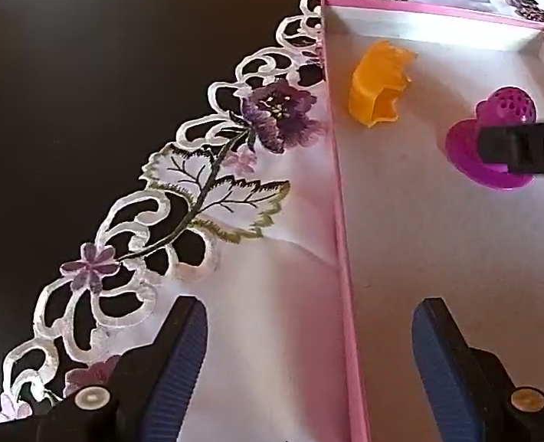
Question: Which is the closer of the two, the spot at x=72, y=2 or the spot at x=123, y=96?
Answer: The spot at x=123, y=96

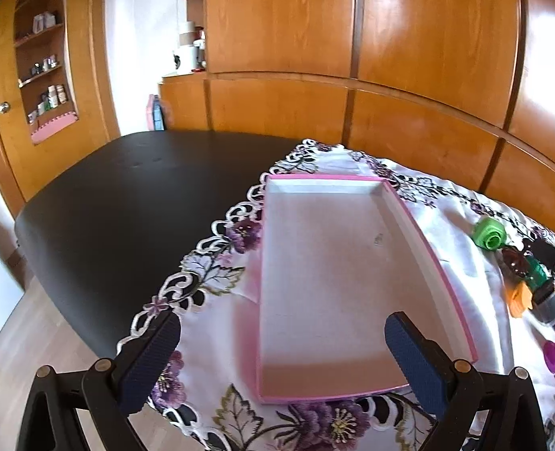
Question: Which is the closer of the two, the spot at x=402, y=298 or the spot at x=130, y=56?
Answer: The spot at x=402, y=298

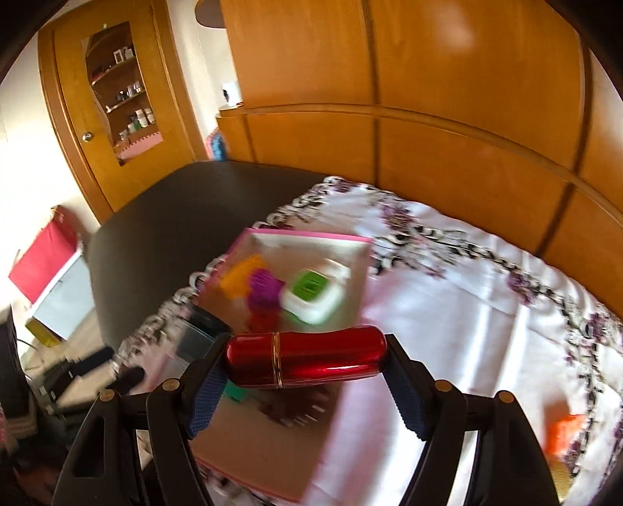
Question: Which is the closer of the two, the spot at x=127, y=191 or the spot at x=338, y=159?
Answer: The spot at x=338, y=159

